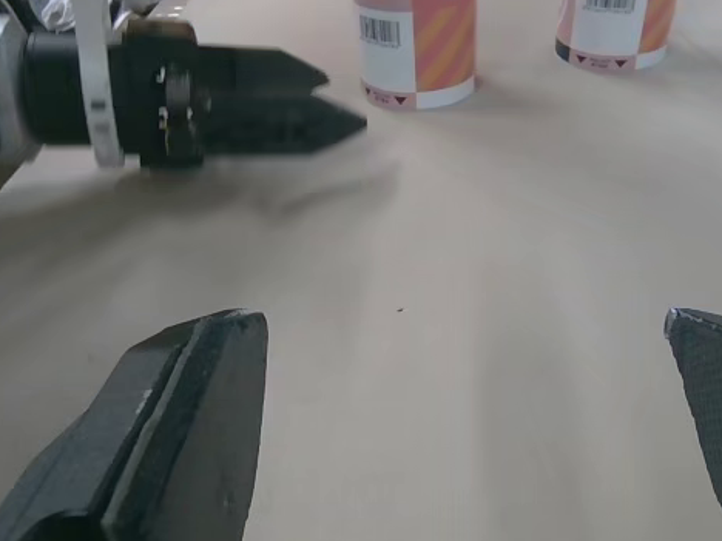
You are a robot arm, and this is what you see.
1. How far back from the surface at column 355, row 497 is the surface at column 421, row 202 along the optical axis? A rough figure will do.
4 inches
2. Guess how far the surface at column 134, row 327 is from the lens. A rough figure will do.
9 inches
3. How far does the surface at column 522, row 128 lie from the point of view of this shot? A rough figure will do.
12 inches
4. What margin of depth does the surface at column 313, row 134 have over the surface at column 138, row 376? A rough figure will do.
8 inches
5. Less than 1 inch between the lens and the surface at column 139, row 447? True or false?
False
